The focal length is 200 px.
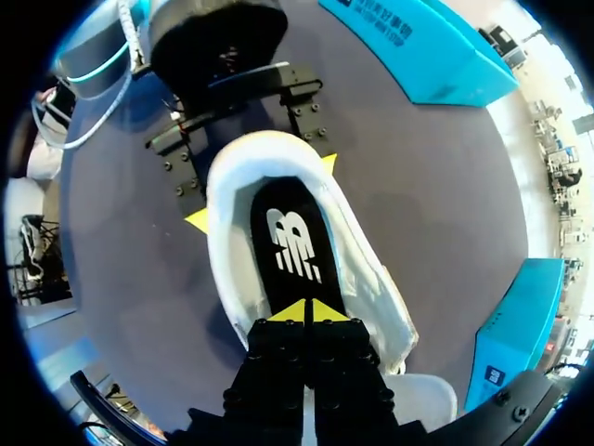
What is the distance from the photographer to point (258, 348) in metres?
0.068

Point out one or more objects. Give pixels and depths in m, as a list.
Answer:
- black insole (289, 237): 0.134 m

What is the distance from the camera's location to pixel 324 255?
0.126 metres

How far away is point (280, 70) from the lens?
9.7 centimetres

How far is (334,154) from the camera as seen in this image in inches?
5.41

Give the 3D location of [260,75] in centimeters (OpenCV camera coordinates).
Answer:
(-3.2, -9.9, 9.5)

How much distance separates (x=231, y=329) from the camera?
0.546ft

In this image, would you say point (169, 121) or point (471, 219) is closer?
point (169, 121)

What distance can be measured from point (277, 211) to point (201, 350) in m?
0.176

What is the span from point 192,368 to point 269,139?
0.249 m

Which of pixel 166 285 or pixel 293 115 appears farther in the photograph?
pixel 166 285

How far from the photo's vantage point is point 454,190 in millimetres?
217

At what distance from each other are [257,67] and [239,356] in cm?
25.5

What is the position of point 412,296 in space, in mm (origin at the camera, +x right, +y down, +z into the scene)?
(121, 81, 199)

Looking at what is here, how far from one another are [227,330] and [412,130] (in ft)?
1.060

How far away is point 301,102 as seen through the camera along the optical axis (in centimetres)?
12.0

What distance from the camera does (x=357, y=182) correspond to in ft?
0.635

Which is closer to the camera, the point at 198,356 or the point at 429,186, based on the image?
the point at 198,356
